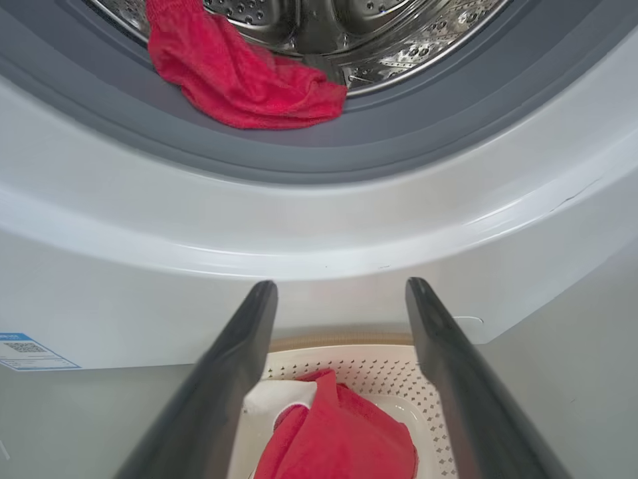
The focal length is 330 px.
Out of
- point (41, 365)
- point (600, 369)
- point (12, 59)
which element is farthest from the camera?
point (600, 369)

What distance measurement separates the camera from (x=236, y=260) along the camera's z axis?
0.271 m

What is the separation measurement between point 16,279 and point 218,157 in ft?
0.568

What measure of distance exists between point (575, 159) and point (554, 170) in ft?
0.042

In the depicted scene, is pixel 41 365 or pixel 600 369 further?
pixel 600 369

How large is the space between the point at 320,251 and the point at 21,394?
0.397 m

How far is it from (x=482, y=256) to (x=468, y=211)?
46 mm

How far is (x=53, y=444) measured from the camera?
0.357m

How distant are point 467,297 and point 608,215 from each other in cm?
13.3

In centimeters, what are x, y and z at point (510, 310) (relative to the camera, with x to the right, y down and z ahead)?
(20.4, 7.5, 32.2)

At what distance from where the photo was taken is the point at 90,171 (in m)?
0.221

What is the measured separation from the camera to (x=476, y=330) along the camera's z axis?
1.201 ft

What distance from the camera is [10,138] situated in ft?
0.669

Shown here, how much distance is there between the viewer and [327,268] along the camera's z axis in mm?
276

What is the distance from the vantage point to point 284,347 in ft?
1.084

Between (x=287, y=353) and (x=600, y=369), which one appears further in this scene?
(x=600, y=369)

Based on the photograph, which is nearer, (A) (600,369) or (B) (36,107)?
(B) (36,107)

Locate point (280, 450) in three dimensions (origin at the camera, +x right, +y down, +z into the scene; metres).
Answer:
(-0.035, 0.194, 0.293)

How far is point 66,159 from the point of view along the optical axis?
8.42 inches

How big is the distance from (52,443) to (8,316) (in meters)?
0.177

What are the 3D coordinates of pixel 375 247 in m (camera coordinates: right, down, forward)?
(0.049, 0.006, 0.273)

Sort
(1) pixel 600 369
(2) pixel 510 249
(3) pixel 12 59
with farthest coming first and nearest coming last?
(1) pixel 600 369, (2) pixel 510 249, (3) pixel 12 59

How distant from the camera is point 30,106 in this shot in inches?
7.28
